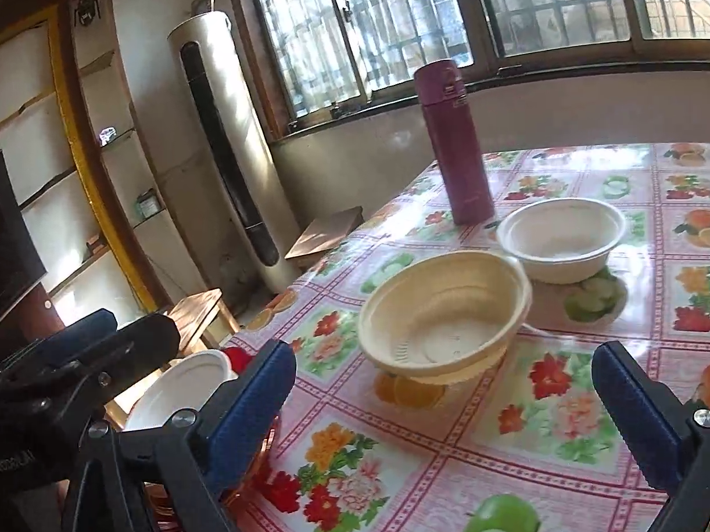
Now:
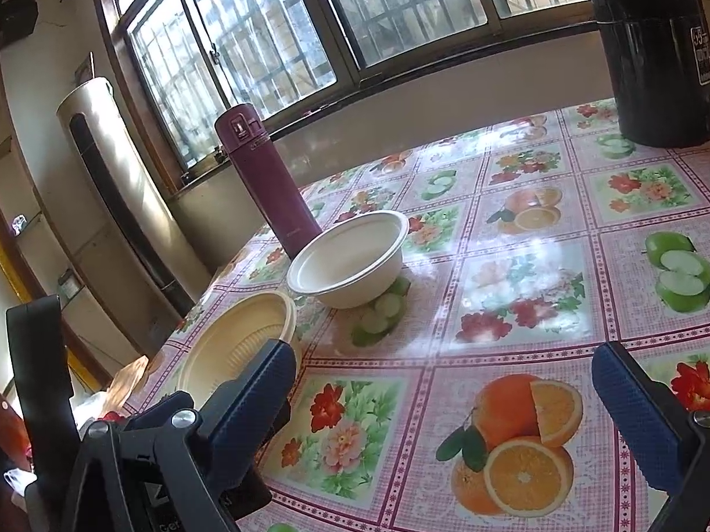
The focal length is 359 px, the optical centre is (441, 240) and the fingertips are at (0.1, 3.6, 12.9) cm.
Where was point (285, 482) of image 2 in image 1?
[507, 450]
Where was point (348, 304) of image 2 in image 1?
[562, 279]
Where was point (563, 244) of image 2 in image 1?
out of view
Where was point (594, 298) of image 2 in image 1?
out of view
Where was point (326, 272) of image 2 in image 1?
[534, 245]
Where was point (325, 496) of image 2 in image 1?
[561, 463]
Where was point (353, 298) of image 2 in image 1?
[572, 275]
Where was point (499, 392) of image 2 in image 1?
out of view
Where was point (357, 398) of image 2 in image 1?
[586, 369]
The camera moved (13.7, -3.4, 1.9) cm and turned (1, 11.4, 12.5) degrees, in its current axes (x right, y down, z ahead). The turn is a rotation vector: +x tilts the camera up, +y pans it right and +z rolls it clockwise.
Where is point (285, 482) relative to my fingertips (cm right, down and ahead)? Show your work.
Match in image 1: (507, 450)
Lens distortion: too large to triangulate
Depth ≈ 18.6 cm
Right of the camera ≈ -10.6 cm
Down from the camera ≈ 16.6 cm
From the fingertips = (right, down, depth) − fingertips = (-10.6, 16.6, 18.6) − (0.1, 3.6, 12.9) = (-10.7, 13.0, 5.7) cm
Would closing now pinch that exact spot? no
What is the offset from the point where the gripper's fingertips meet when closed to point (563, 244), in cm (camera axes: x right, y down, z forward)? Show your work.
Match in image 1: out of view, so can't triangulate
Depth ≈ 29.3 cm
Right of the camera ≈ 10.4 cm
Down from the camera ≈ 0.4 cm
From the fingertips = (right, down, depth) − fingertips = (10.4, 0.4, 29.3) − (0.1, 3.6, 12.9) = (10.3, -3.2, 16.4) cm
Would closing now pinch that exact spot? no
